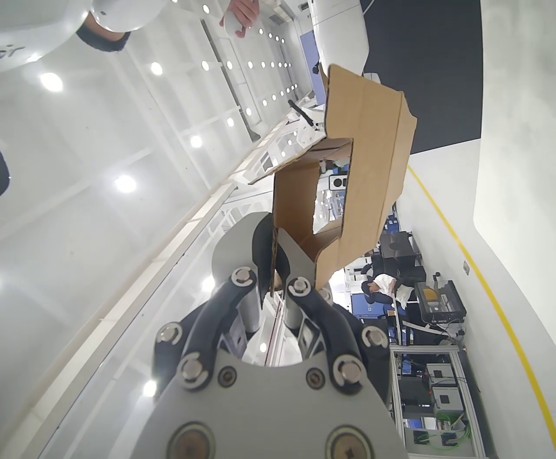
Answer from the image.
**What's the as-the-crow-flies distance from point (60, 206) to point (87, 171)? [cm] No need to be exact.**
Approximately 90 cm.

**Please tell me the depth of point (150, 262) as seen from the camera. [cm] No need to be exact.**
Approximately 500 cm.

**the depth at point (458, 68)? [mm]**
Approximately 738 mm.

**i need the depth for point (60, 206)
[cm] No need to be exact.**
Approximately 369 cm.

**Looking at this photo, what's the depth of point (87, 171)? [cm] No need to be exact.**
Approximately 411 cm.

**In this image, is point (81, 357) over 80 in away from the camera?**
Yes.

